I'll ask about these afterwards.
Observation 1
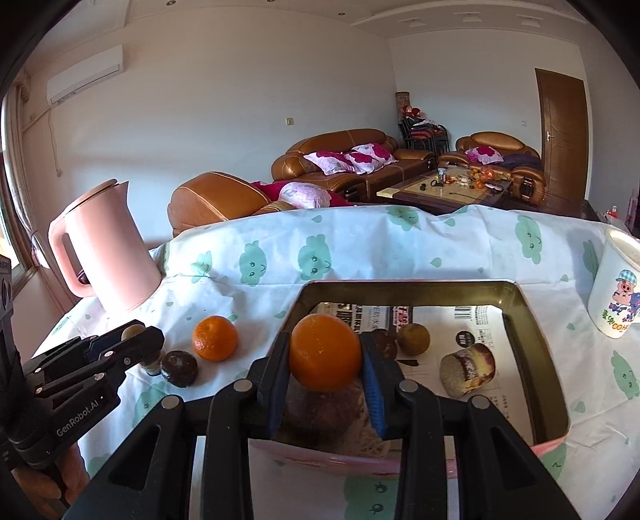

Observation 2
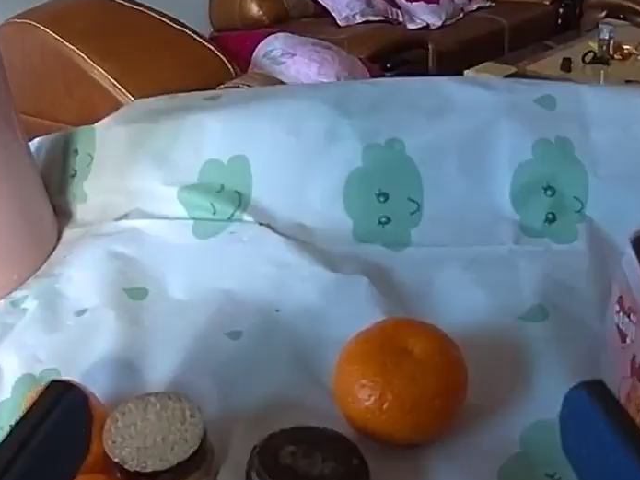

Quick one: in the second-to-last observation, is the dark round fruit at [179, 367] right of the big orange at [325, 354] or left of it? left
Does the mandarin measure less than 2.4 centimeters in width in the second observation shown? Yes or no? No.
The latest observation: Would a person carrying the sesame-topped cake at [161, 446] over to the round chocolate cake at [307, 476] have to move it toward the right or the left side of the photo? right
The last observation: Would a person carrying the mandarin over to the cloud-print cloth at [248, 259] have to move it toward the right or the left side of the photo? left
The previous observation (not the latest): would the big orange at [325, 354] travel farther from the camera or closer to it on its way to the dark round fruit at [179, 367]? farther
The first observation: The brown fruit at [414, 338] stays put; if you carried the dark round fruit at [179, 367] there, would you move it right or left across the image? right
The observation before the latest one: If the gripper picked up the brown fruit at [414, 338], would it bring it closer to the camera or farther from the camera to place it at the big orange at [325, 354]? closer
